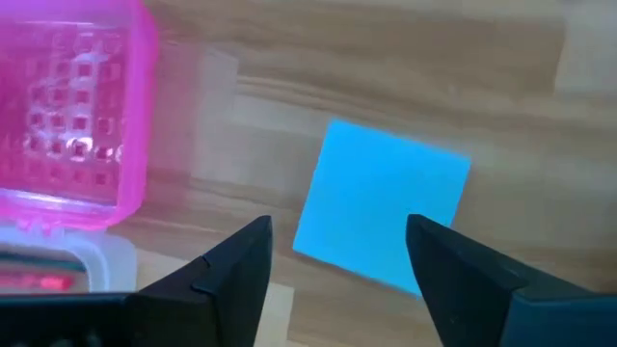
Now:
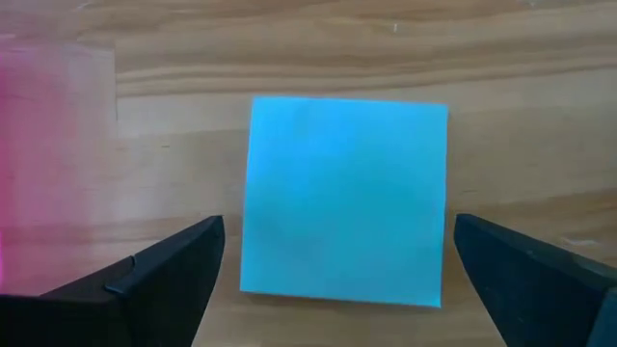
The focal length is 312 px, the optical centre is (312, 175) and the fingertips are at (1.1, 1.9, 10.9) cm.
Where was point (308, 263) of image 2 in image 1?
[343, 243]
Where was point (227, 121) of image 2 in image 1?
[309, 130]
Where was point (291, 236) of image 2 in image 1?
[336, 223]
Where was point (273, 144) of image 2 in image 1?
[338, 156]
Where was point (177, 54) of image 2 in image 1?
[283, 71]
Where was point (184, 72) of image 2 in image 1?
[285, 86]
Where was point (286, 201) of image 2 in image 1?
[339, 199]
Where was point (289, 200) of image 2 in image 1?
[341, 199]
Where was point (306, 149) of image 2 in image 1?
[360, 166]
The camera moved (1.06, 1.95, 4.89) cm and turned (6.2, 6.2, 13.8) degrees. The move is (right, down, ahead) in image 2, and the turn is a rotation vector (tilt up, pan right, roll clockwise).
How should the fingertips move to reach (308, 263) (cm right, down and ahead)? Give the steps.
Same point in image 1: (343, 243)
Lens distortion: small
With the camera's turn undone = (343, 243) rotated by (-6.2, -6.2, -13.8) degrees = (330, 273)
Parallax in x = 330 - 308 = 22 px
Pixels from centre = 330 - 312 = 18 px
Depth = (focal length · move right - pixels from centre · move ahead) / parallax = (312 · 1.06 - 18 · 4.89) / 22 = (330.72 - 88.02) / 22 = 242.7 / 22 = 11.0 cm
Right of the camera = (x - centre x) · depth / focal length = (308 - 312) · 11.0 / 312 = -0.1 cm
Down from the camera = (y - centre y) · depth / focal length = (263 - 175) · 11.0 / 312 = 3.1 cm
From the fingertips = (right, down, depth) - fingertips = (-0.1, 3.1, 11.0) - (1.1, 1.9, 10.9) = (-1.2, 1.2, 0.1) cm
Is that point where the fingertips would close? maybe
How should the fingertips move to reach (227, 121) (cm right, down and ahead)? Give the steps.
Same point in image 1: (309, 130)
Lens distortion: small
With the camera's turn undone = (309, 130) rotated by (-6.2, -6.2, -13.8) degrees = (269, 170)
Parallax in y = 170 - 121 = 49 px
Pixels from centre = 170 - 175 = -5 px
Depth = (focal length · move down - pixels from centre · move ahead) / parallax = (312 · 1.95 - (-5) · 4.89) / 49 = (608.4 - (-24.45)) / 49 = 632.85 / 49 = 12.9 cm
Right of the camera = (x - centre x) · depth / focal length = (227 - 312) · 12.9 / 312 = -3.5 cm
Down from the camera = (y - centre y) · depth / focal length = (121 - 175) · 12.9 / 312 = -2.2 cm
From the fingertips = (right, down, depth) - fingertips = (-3.5, -2.2, 12.9) - (1.1, 1.9, 10.9) = (-4.6, -4.1, 2.0) cm
Is that point where the fingertips would close? no
